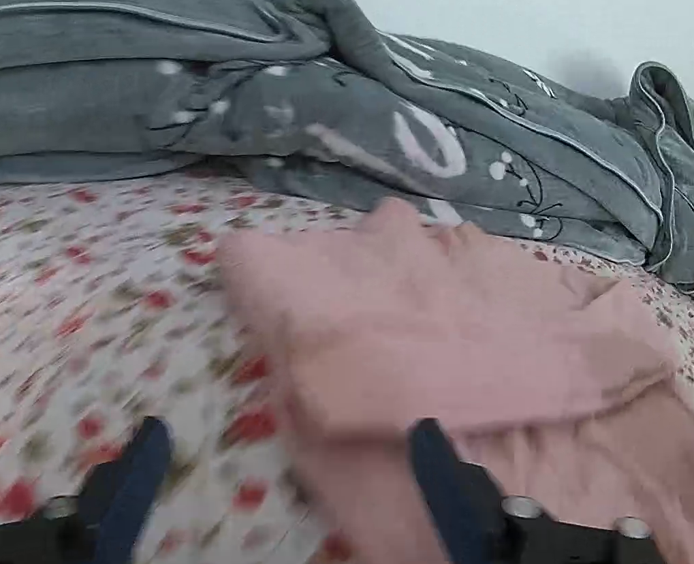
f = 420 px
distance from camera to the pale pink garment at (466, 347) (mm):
228
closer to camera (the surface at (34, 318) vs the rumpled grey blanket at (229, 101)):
surface at (34, 318)
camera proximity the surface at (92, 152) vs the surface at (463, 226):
surface at (92, 152)
